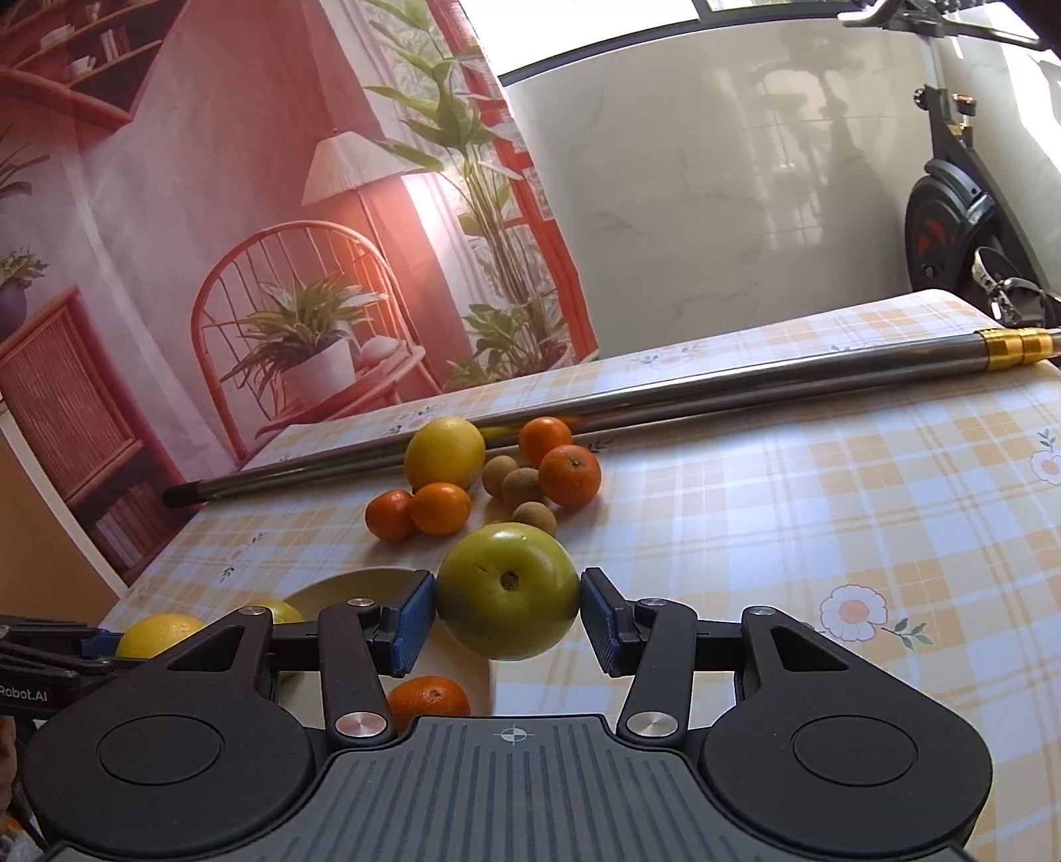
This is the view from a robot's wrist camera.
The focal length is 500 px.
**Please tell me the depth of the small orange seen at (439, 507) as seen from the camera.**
12.4 inches

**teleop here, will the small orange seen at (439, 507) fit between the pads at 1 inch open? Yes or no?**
no

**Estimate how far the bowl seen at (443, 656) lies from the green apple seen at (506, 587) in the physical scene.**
4.8 inches

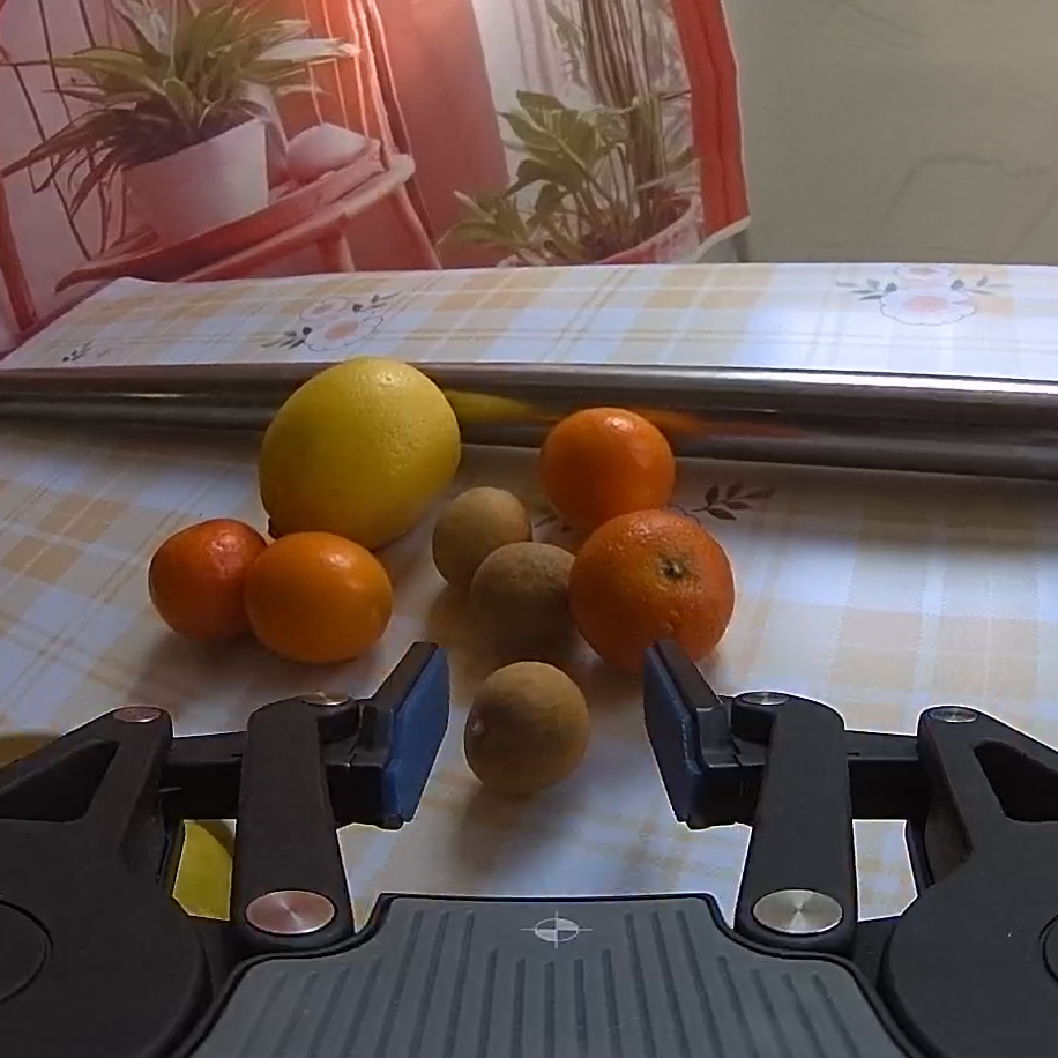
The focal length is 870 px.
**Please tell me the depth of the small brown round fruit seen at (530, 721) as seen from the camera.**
6.7 inches

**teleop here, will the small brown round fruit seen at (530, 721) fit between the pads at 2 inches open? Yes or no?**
yes

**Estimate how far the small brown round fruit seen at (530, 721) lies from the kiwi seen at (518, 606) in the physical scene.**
1.6 inches

